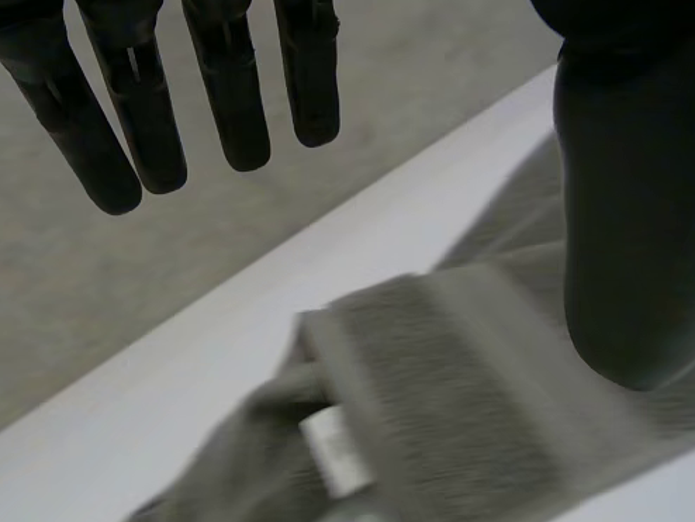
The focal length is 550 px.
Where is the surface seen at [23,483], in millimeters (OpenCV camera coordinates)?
(-285, 195, 454)

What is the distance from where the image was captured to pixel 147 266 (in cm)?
69.5

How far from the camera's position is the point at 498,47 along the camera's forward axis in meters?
0.955

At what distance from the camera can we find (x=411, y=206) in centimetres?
69.6

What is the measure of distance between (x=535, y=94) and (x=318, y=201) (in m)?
0.384

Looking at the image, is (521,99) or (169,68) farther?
(521,99)

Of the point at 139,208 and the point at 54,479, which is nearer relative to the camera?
the point at 54,479

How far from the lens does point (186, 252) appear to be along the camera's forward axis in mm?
719

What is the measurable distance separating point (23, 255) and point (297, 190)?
0.364 meters

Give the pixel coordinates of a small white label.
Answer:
(338, 460)

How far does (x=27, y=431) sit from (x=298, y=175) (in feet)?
1.551

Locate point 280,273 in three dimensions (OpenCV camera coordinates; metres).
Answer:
(-0.082, 0.016, 0.668)

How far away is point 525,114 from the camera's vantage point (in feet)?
2.709

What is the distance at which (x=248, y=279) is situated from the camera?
70.8cm

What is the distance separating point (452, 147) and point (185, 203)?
400mm

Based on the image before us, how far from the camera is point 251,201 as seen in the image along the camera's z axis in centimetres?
76.0

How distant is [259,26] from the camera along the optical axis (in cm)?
74.9

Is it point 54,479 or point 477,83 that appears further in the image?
point 477,83
